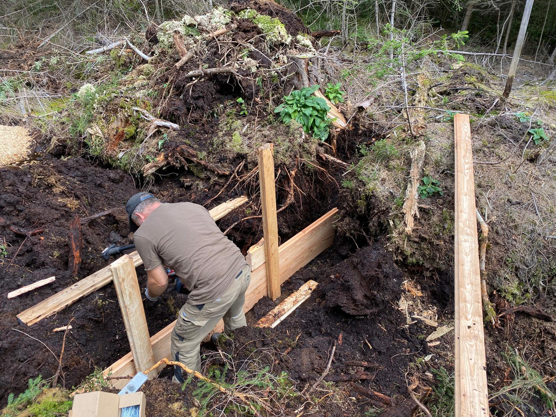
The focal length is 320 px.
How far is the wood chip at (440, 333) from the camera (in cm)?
288.3
